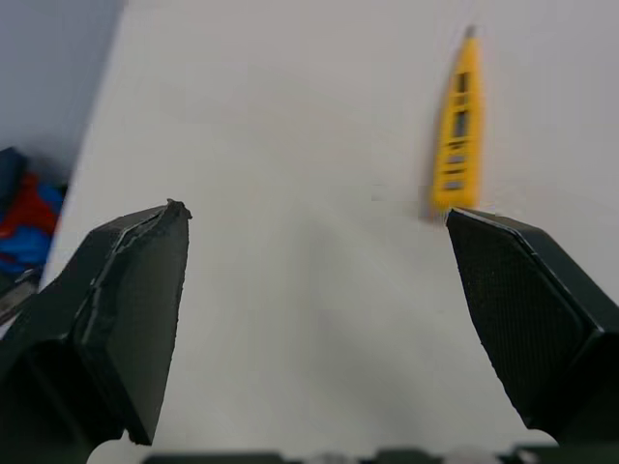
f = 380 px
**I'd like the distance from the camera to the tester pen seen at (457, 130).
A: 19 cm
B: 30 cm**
A

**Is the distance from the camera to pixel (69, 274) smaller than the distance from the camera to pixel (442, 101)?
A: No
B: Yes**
B

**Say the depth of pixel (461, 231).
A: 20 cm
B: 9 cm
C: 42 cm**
B

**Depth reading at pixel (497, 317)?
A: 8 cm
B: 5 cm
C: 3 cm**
A

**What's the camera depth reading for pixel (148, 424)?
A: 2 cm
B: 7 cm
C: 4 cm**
B

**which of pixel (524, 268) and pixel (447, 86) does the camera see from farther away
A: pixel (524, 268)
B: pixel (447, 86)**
B

